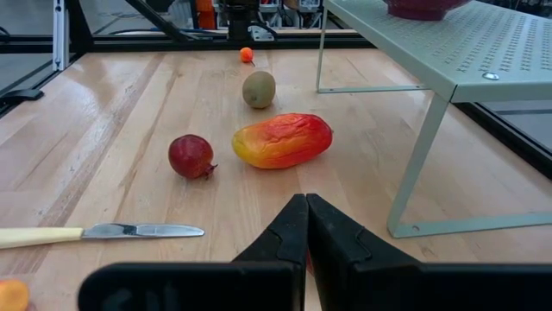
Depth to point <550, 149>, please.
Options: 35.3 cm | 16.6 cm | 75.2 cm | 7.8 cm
35.3 cm
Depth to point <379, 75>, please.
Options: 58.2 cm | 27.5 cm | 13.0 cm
58.2 cm
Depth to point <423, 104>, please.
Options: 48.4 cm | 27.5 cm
48.4 cm
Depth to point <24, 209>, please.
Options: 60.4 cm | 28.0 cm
28.0 cm
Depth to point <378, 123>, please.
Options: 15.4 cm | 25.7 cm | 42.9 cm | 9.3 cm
42.9 cm
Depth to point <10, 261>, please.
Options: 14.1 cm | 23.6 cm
23.6 cm
